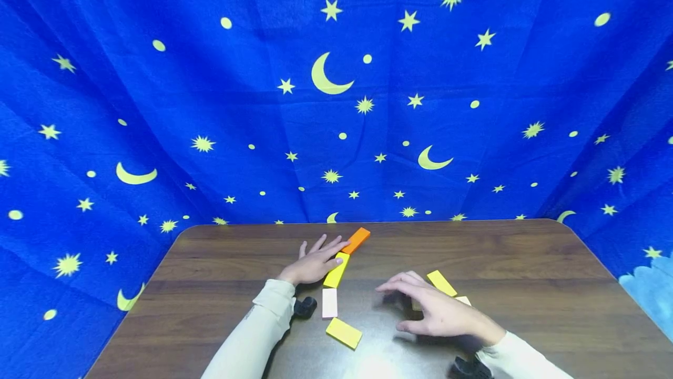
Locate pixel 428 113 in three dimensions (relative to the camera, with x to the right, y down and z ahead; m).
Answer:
(0.161, -0.152, 0.447)

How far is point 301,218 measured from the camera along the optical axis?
2.189ft

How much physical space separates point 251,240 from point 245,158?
248mm

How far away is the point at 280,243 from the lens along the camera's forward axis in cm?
62.4

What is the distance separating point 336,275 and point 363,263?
76 mm

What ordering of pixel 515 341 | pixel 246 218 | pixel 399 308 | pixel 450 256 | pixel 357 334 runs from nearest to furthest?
1. pixel 515 341
2. pixel 357 334
3. pixel 399 308
4. pixel 450 256
5. pixel 246 218

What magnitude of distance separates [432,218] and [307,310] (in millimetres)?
394

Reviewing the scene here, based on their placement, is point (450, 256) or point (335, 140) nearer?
point (335, 140)

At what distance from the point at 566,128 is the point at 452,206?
271 mm

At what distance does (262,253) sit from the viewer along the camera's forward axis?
60.5cm

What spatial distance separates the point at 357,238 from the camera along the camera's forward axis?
606 mm

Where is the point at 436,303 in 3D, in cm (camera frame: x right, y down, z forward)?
(15.2, 19.5, 38.5)

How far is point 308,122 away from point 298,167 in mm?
118

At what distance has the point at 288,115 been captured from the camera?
1.485 ft

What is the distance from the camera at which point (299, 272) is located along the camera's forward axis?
47.9 centimetres

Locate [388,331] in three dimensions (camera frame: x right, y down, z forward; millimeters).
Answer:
(92, 290, 457)

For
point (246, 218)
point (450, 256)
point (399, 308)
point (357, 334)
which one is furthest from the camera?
point (246, 218)

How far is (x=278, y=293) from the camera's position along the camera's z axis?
0.438 meters

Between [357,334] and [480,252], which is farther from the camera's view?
[480,252]

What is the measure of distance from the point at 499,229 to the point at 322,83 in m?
0.563

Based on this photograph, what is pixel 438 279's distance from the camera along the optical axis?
515 mm

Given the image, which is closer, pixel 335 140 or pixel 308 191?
pixel 335 140

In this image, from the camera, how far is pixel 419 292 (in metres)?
0.402
